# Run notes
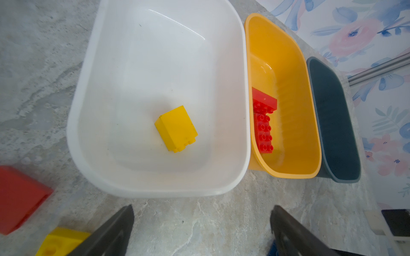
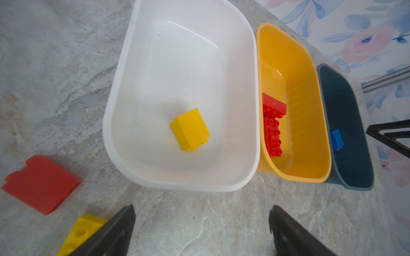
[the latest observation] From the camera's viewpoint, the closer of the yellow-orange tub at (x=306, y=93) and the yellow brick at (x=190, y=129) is the yellow brick.
